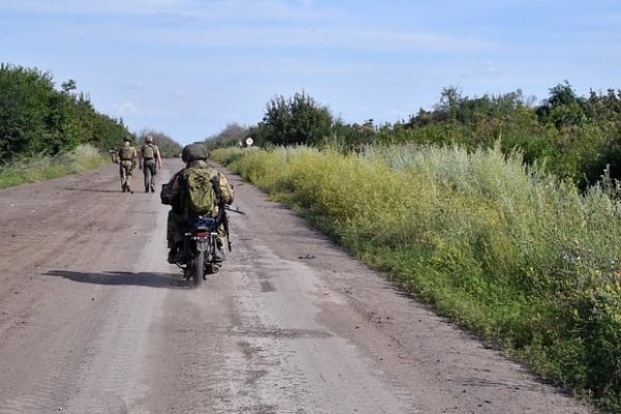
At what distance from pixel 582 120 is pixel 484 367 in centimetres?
2341

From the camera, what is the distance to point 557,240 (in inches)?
447

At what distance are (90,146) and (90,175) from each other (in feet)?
72.9

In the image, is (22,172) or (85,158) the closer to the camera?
(22,172)

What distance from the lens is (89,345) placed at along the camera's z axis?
868 cm

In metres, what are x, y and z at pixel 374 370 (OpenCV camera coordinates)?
(0.52, 1.34, 8.02)

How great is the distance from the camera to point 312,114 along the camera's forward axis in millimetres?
48781

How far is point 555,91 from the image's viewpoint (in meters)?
42.1

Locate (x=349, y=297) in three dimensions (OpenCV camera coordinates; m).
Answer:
(0.47, 1.09, 11.69)

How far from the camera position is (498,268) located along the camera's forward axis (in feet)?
41.7

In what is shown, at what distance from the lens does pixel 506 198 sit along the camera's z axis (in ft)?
47.6

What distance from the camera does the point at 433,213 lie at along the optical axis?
53.0 ft

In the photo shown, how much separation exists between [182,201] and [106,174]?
3874 centimetres

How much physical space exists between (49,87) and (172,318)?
1698 inches

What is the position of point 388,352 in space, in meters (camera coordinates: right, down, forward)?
(0.70, 1.30, 8.72)

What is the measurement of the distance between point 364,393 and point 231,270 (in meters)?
6.60

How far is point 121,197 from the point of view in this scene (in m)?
29.0

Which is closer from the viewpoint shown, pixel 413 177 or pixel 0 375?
pixel 0 375

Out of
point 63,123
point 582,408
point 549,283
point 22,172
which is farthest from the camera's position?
point 63,123

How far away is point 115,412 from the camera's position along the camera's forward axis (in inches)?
260

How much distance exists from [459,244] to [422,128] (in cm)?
2174

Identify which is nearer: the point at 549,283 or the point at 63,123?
the point at 549,283

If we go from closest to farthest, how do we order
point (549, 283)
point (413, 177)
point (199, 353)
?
point (199, 353) < point (549, 283) < point (413, 177)
